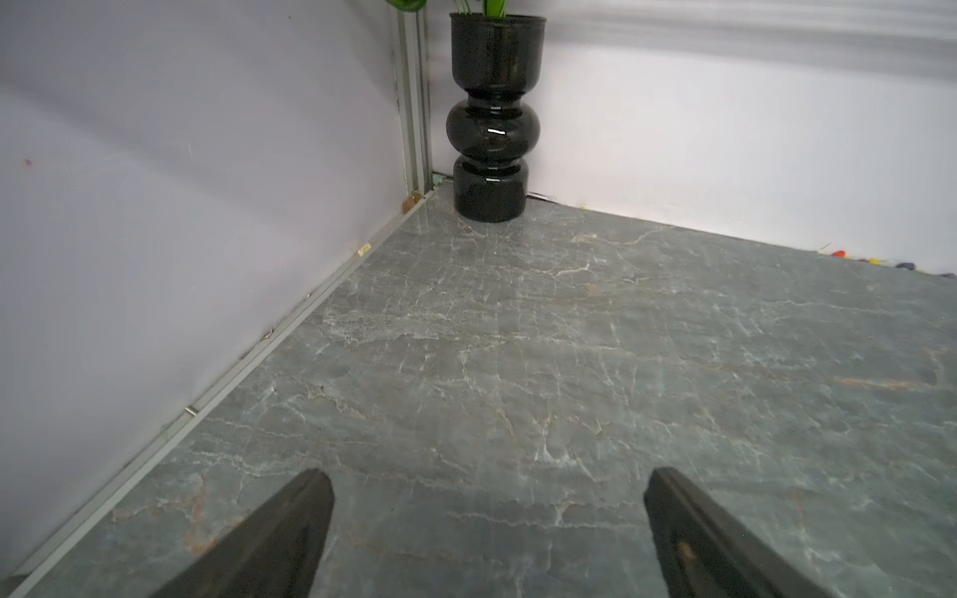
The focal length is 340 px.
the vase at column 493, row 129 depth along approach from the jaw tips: 31.1 centimetres.
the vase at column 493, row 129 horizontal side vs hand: Right.
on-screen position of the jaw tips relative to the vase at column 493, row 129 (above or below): Below.
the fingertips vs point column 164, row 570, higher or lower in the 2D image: Higher.
